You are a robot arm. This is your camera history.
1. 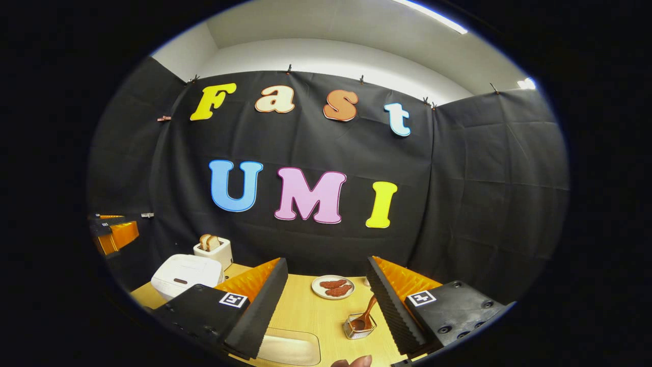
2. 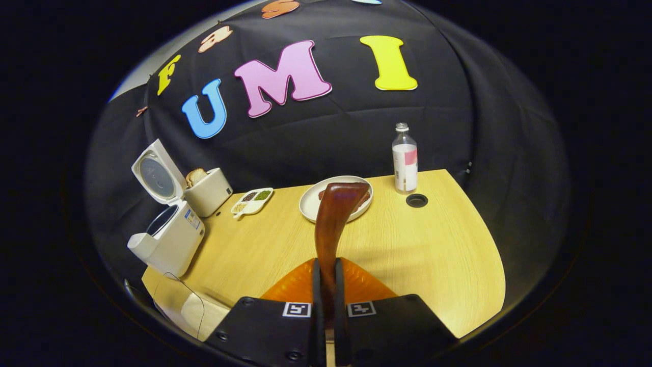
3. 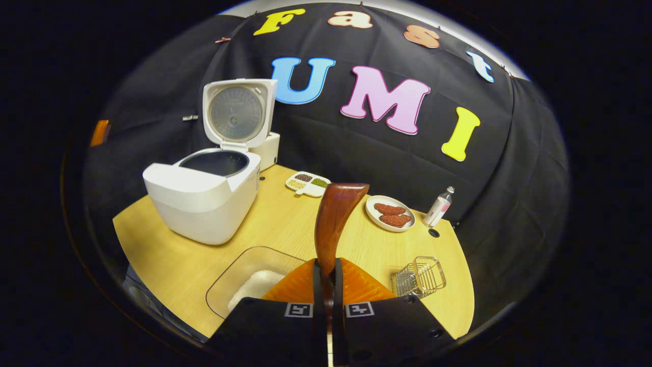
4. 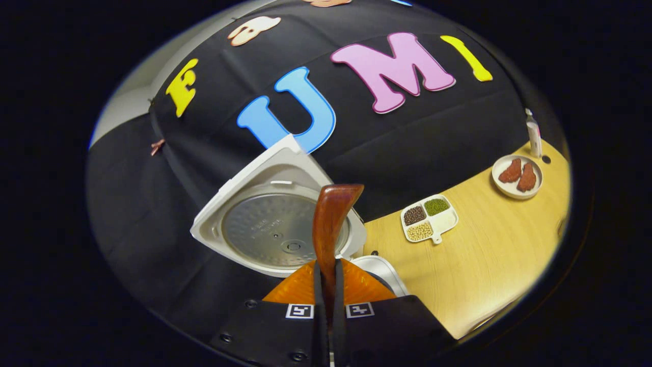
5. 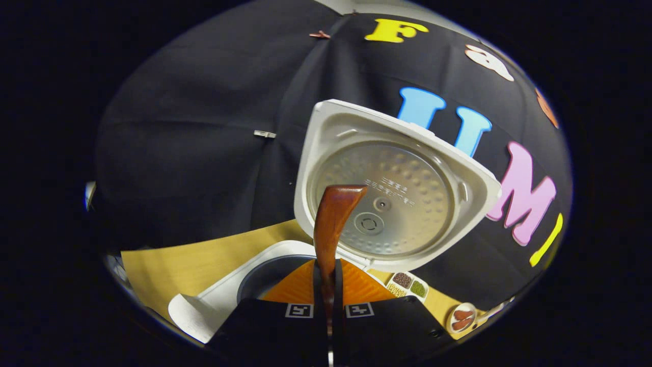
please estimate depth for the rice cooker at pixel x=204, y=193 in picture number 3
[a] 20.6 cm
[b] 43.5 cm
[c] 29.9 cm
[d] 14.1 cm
[a] 20.6 cm

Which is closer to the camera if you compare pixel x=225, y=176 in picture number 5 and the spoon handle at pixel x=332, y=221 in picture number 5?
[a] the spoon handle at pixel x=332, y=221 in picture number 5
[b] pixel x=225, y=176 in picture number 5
[a] the spoon handle at pixel x=332, y=221 in picture number 5

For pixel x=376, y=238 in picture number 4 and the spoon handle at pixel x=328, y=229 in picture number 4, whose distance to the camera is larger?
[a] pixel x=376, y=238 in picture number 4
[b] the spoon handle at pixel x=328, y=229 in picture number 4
[a] pixel x=376, y=238 in picture number 4

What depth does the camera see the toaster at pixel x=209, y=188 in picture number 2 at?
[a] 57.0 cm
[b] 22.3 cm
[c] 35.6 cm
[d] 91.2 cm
[a] 57.0 cm

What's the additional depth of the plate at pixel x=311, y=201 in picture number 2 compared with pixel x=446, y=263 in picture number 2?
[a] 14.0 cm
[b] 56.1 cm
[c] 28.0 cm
[c] 28.0 cm

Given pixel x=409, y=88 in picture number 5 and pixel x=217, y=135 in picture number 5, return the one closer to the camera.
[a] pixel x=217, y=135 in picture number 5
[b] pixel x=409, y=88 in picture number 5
[b] pixel x=409, y=88 in picture number 5

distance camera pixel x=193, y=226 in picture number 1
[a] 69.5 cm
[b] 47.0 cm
[a] 69.5 cm

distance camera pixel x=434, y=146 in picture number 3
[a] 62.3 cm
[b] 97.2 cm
[a] 62.3 cm

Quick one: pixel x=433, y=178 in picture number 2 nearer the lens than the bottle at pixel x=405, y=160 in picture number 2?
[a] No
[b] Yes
[a] No

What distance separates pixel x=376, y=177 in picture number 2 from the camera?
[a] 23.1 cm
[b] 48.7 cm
[b] 48.7 cm

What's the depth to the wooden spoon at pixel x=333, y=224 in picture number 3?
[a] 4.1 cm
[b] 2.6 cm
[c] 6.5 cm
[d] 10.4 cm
[d] 10.4 cm

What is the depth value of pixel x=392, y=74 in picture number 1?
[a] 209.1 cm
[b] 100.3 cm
[b] 100.3 cm

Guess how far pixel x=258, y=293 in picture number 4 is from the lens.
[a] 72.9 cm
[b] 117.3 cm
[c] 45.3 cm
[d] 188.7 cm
[a] 72.9 cm

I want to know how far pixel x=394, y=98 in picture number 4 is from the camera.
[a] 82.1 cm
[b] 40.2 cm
[b] 40.2 cm

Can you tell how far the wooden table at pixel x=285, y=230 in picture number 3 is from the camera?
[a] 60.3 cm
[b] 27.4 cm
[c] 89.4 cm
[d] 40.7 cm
[d] 40.7 cm

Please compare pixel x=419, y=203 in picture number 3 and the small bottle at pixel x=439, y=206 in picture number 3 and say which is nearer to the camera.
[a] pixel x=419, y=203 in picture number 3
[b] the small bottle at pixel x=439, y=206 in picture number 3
[b] the small bottle at pixel x=439, y=206 in picture number 3

